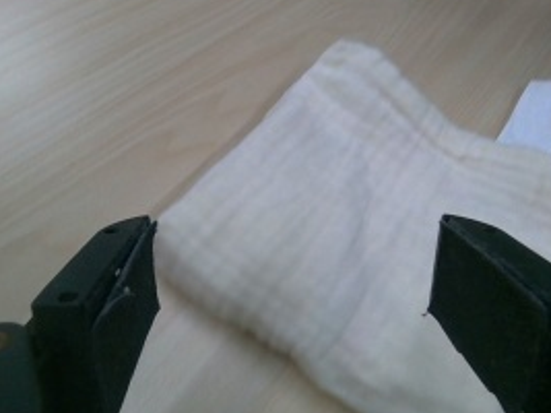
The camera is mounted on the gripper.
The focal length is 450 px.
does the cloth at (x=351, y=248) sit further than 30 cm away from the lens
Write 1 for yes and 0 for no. 0
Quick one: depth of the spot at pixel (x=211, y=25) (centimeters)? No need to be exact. around 27 cm
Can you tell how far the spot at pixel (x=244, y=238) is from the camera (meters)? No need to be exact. around 0.17 m
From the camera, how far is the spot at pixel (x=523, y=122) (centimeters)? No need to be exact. around 26 cm
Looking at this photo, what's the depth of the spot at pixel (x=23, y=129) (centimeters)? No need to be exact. around 21 cm
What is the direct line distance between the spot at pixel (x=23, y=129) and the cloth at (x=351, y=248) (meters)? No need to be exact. around 0.16 m
